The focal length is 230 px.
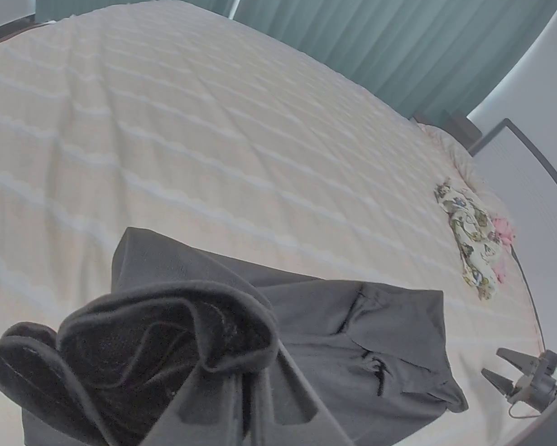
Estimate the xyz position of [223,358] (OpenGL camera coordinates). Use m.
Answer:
(-0.017, -0.045, -0.070)

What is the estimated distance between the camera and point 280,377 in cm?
6.5

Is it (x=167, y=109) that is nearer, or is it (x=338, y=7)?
(x=167, y=109)

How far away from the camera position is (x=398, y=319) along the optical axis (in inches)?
11.27

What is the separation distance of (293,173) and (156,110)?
231mm

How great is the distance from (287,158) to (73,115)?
1.065 feet

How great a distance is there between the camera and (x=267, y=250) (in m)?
0.261

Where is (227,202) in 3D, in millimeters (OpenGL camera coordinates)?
(-60, 23, -270)

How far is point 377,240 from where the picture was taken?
0.378 meters

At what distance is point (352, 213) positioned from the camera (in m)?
0.384

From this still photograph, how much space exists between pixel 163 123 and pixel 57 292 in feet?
0.816

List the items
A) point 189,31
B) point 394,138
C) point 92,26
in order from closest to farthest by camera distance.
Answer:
point 92,26 → point 189,31 → point 394,138

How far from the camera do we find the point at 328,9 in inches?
40.64

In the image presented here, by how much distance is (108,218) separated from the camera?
18.6cm

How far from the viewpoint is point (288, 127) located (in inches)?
17.24

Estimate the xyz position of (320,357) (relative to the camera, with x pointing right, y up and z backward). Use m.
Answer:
(0.044, -0.132, -0.216)

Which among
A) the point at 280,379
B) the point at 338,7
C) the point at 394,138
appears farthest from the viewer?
the point at 338,7

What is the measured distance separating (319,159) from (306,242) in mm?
196

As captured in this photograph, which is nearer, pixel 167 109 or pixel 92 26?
pixel 167 109

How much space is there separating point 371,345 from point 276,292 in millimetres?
136

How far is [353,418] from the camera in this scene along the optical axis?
0.192 metres

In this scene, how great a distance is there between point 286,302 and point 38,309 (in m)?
0.216

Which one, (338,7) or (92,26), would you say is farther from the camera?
(338,7)
